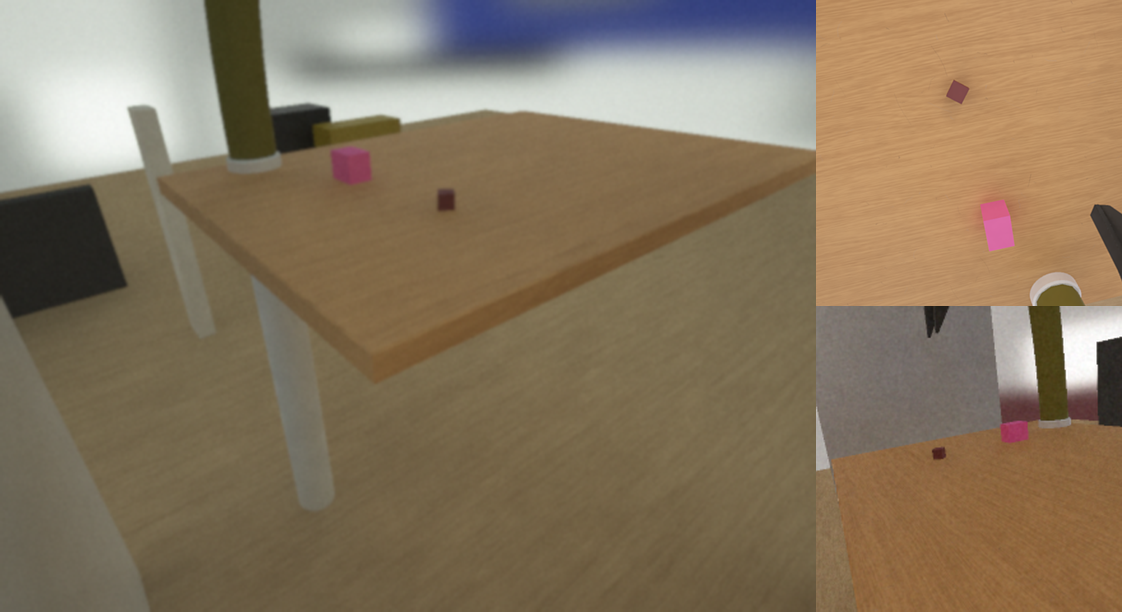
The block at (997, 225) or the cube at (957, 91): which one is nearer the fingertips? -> cube
